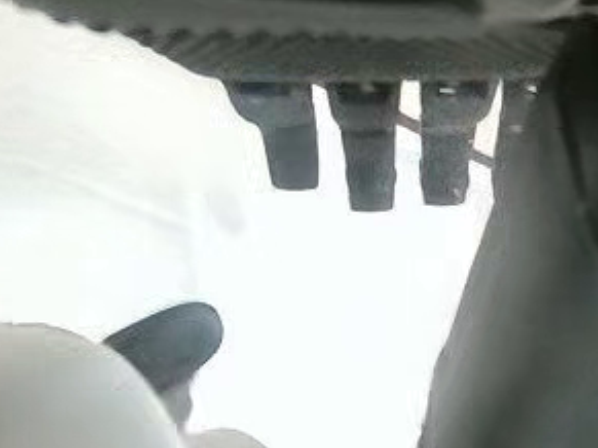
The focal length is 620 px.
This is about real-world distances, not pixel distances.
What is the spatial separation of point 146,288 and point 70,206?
0.103 meters

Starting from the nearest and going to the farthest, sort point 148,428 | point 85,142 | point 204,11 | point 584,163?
point 584,163 < point 204,11 < point 148,428 < point 85,142

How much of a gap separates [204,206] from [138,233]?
0.065 metres

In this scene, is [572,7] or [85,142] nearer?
[572,7]

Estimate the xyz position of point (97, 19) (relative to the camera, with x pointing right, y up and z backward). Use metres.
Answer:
(-0.020, 0.021, -0.071)

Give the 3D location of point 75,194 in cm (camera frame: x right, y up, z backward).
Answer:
(-20.2, 2.6, -64.6)

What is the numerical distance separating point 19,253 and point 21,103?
14.9 cm

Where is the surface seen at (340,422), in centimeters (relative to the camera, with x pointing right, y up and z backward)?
(4.0, -19.4, -60.5)

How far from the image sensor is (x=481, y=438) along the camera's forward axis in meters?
0.058

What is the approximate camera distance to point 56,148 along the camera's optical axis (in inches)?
25.91

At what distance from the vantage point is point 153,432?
0.185 meters

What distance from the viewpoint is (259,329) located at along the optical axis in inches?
24.61

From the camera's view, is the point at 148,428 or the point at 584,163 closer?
the point at 584,163

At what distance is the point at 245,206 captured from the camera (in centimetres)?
66.1

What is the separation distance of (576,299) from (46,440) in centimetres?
15.5

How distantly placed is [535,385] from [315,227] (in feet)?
2.008

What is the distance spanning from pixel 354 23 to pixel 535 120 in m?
0.022

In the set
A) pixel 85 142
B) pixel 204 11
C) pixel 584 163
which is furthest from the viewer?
pixel 85 142

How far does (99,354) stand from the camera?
207 millimetres

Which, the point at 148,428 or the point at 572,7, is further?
the point at 148,428

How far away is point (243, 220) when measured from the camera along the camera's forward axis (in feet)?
2.150

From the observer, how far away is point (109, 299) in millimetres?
616

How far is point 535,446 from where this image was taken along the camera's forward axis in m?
0.054
